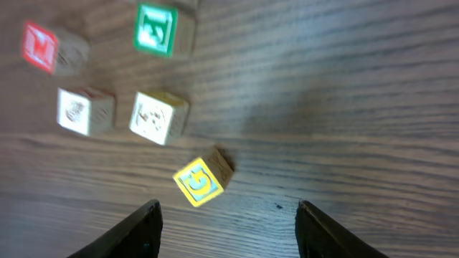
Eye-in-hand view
[request] How far are you from the cube located at x=203, y=178? Measure from the fingertips.
a: 13 cm
b: 7 cm
[reply] b: 7 cm
[request] Does the robot need to move its hand up or down, as its camera sees things, to point at the white block located at x=84, y=103?
a: down
b: up
[reply] b: up
[request] how much further does the gripper need to advance to be level with the white block located at x=84, y=103
a: 10 cm
b: 3 cm
c: 5 cm
[reply] a: 10 cm
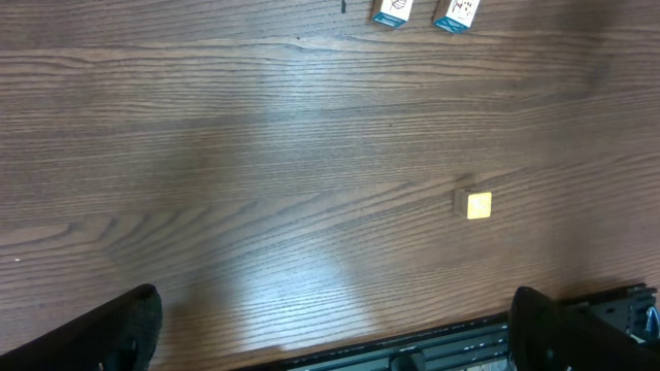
[request] How far are you from the blue-print block located at x=446, y=22? Measure from the fingertips.
a: 67 cm
b: 35 cm
[reply] b: 35 cm
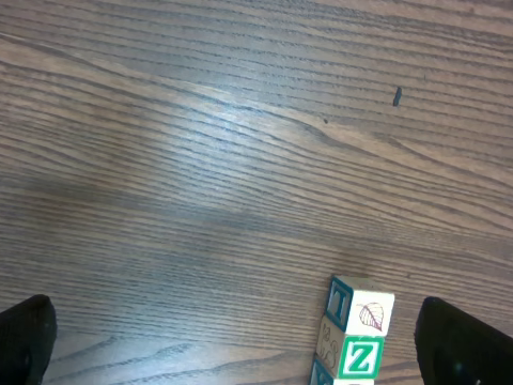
[request] How far are you from the blue-bordered block located at x=359, y=305? Measure from the fingertips.
a: 2 cm
b: 8 cm
c: 4 cm
d: 15 cm
[reply] d: 15 cm
